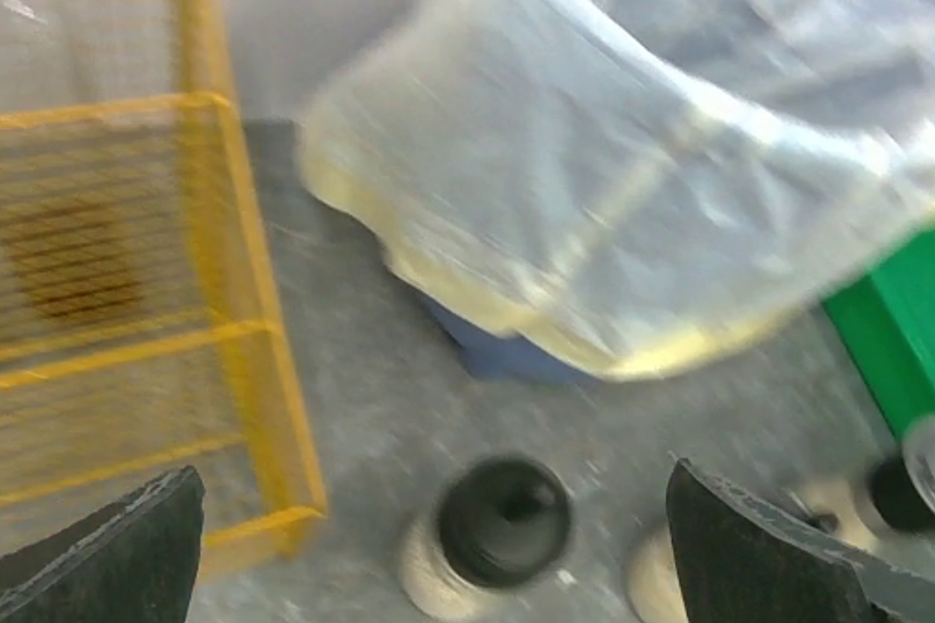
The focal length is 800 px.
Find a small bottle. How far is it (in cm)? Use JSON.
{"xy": [485, 542], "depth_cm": 35.6}
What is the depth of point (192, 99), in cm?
30.8
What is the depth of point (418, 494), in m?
0.47
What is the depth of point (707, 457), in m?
0.54
